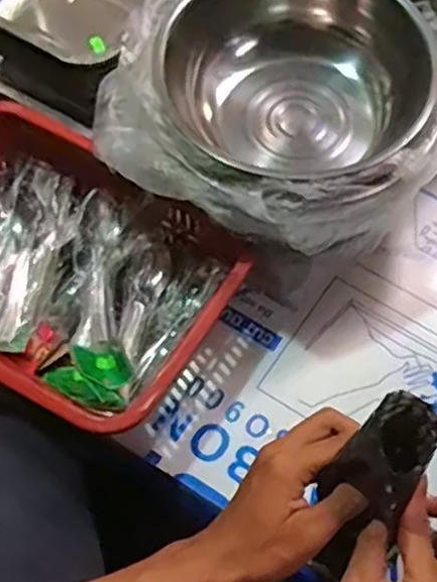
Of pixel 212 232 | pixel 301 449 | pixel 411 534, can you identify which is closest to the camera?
pixel 411 534

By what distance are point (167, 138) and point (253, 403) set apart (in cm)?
26.4

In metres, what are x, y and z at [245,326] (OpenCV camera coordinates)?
(0.032, 0.042, 0.725)

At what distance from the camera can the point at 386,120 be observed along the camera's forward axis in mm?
689

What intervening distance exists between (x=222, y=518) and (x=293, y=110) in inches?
17.98

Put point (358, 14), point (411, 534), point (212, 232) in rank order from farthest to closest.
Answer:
point (212, 232), point (358, 14), point (411, 534)

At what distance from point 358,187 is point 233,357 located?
221 millimetres

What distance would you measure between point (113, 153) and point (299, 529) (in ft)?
1.363

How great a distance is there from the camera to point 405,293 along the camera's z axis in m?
0.723

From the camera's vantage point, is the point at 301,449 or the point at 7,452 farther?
the point at 7,452

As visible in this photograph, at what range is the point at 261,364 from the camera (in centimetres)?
70.3

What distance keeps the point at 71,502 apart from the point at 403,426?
15.15 inches

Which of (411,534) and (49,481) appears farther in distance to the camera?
(49,481)

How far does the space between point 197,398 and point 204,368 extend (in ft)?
0.112

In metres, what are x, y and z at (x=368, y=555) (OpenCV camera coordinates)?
(0.096, 0.171, 0.398)

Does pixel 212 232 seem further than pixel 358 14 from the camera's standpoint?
Yes

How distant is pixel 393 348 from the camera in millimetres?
695

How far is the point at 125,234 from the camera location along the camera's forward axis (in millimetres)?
732

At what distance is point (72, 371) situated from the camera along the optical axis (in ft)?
2.292

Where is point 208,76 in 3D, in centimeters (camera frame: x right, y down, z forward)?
(-0.4, -20.7, 72.5)

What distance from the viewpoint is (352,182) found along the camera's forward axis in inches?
23.96

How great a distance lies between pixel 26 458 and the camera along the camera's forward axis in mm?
667

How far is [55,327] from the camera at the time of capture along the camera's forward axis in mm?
737
